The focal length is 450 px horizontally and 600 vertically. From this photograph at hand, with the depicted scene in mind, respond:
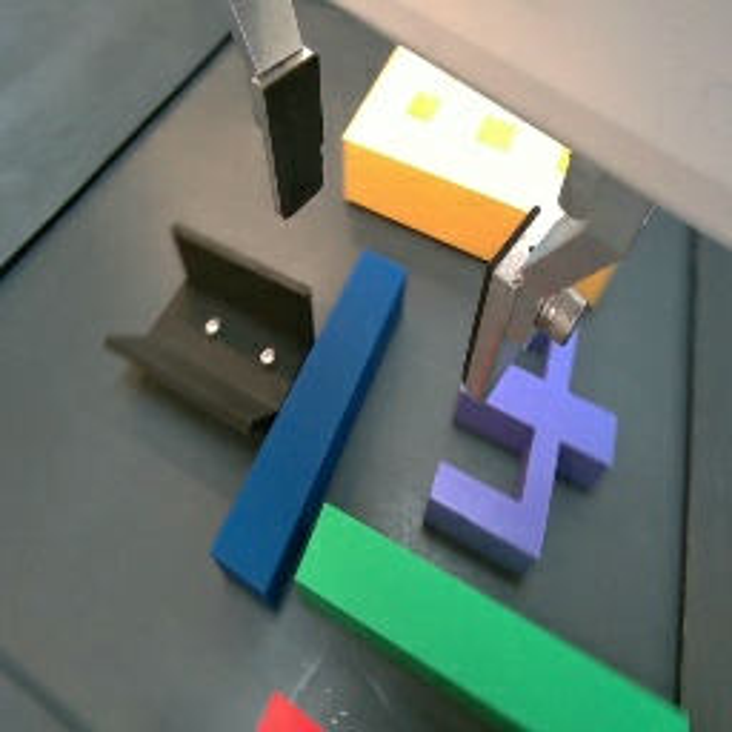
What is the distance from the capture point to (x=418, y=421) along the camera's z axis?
32.6 cm

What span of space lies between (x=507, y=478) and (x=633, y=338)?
0.499ft

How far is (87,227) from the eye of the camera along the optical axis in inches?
15.95

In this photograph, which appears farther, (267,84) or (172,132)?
(172,132)

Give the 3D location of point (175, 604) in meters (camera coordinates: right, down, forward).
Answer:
(-0.111, 0.109, 0.269)

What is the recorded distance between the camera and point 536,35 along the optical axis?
0.062 meters

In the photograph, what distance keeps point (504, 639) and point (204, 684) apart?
0.550ft

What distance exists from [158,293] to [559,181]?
338mm

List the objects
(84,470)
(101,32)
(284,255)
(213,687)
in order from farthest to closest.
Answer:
1. (101,32)
2. (284,255)
3. (84,470)
4. (213,687)

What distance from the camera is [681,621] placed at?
0.269 metres

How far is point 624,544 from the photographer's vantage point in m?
0.289

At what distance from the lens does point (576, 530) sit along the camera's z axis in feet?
0.960

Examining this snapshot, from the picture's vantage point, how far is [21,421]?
1.051ft

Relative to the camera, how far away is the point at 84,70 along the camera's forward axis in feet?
1.409

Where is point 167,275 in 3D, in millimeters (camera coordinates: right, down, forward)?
(-164, -58, 382)

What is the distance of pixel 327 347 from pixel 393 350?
0.066 metres

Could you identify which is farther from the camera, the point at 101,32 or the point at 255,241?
the point at 101,32

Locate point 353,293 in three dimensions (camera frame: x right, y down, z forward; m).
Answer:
(-0.003, -0.040, 0.328)

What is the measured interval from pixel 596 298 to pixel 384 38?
36.6cm

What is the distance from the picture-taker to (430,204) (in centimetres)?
38.2

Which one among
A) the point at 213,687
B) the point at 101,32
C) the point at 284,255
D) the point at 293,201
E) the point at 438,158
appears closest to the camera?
the point at 293,201

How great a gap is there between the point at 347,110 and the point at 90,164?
262 millimetres

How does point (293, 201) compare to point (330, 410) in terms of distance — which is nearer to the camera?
point (293, 201)
